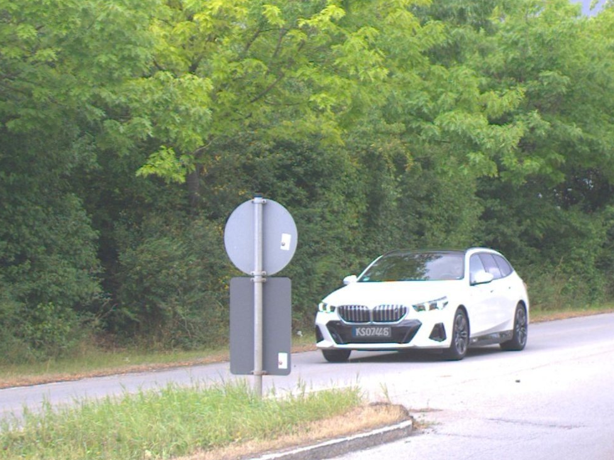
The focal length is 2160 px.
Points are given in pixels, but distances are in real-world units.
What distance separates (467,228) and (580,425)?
28649 millimetres

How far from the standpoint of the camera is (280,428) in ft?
49.0

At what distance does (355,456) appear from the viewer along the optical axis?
14.1m

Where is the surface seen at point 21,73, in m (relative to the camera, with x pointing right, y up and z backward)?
(-3.59, 1.95, -27.03)

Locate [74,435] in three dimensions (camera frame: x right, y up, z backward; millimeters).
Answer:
(-1472, -1297, -13645)

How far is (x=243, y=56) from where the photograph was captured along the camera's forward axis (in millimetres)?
35476

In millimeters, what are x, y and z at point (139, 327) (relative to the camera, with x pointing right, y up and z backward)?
(-2574, -1485, -33011)

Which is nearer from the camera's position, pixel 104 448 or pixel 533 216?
pixel 104 448

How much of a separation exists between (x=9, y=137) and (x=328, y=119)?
32.9 ft

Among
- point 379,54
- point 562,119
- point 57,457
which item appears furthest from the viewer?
point 562,119

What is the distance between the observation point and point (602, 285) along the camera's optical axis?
54.0 m

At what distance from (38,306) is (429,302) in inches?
205

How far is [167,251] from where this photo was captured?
32.6m

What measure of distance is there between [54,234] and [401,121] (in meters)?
12.8

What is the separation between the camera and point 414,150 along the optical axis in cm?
4038

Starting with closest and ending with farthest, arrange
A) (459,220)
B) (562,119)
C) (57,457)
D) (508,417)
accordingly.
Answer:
1. (57,457)
2. (508,417)
3. (459,220)
4. (562,119)

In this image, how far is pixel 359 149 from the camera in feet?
127

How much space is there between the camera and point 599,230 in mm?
54309

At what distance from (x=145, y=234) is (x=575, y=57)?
1952 cm

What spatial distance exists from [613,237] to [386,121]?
15.3 meters

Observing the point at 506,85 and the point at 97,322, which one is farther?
the point at 506,85

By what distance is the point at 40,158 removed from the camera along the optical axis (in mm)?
28164

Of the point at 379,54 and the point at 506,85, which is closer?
the point at 379,54
